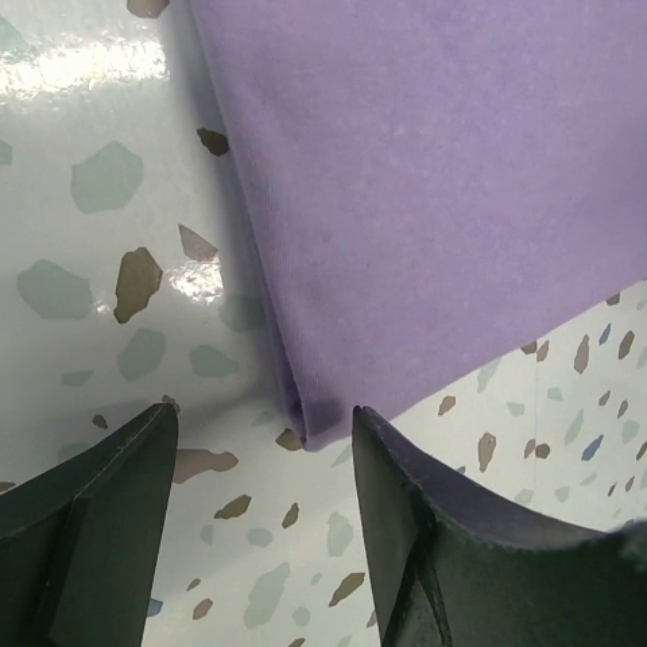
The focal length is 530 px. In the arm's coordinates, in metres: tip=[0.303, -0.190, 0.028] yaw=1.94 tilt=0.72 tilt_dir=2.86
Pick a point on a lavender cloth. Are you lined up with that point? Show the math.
Lavender cloth: at (464, 169)
Going straight down, the gripper lands at: (235, 389)
Error right in the picture: about 0.081 m
Error up in the picture: about 0.067 m
Picture right, in the arm's axes = (cos(yaw), sin(yaw)) = (cos(1.94), sin(1.94)) = (-0.361, 0.933)
Picture up, in the arm's axes = (-sin(yaw), cos(yaw)) = (-0.933, -0.361)
Move = error right * picture right + error up * picture up = 0.081 * (-0.361, 0.933) + 0.067 * (-0.933, -0.361) = (-0.092, 0.051) m
Target = tip + move = (0.303, -0.190) + (-0.092, 0.051) = (0.211, -0.139) m
Distance to move = sqrt((-0.092)^2 + 0.051^2) = 0.105 m
Lined up (within 0.02 m)? 0.105 >= 0.02, so no
